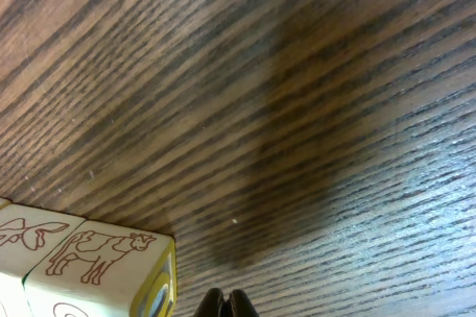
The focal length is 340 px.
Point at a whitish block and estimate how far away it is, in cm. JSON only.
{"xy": [100, 288], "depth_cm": 8.6}
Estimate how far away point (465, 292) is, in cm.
8.9
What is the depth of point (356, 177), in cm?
8.2
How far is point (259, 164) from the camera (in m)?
0.087
